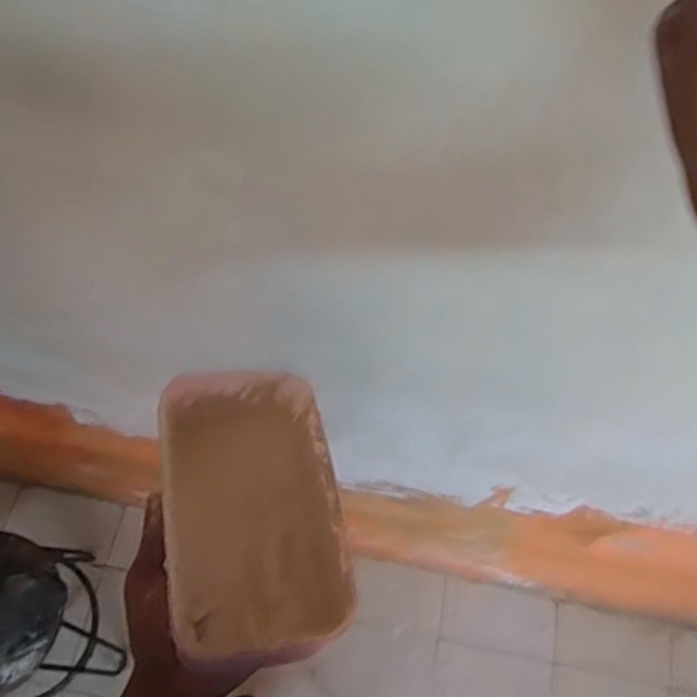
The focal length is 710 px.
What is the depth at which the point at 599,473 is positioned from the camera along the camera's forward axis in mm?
1087

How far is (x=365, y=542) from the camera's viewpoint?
1.663 m

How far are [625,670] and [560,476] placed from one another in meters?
1.060

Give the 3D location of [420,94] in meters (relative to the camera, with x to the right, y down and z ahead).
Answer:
(0.047, -0.165, 0.460)

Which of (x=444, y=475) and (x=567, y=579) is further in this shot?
(x=567, y=579)

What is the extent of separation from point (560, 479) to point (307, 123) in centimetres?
79.3

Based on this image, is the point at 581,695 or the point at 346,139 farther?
the point at 581,695

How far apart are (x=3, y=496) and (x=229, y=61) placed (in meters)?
1.789

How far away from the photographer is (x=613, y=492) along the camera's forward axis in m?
1.132

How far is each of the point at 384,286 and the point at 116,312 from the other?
0.323 meters

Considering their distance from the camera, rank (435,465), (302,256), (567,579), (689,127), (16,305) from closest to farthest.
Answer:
(689,127), (302,256), (16,305), (435,465), (567,579)

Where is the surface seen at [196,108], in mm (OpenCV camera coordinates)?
(-114, -181, 535)

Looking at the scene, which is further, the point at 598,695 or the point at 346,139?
the point at 598,695

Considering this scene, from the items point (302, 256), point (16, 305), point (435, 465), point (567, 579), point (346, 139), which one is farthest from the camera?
point (567, 579)

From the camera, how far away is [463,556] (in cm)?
172.4

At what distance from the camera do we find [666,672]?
72.16 inches

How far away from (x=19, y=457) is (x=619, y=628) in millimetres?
1674

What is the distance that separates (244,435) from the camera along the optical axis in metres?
0.526

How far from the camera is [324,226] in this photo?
0.623 m

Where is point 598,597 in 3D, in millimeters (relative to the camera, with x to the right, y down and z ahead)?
(595, 592, 1687)

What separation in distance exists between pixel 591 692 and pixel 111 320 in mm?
1645

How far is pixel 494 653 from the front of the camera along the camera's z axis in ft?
6.265

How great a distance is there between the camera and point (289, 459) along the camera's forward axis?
0.529 m
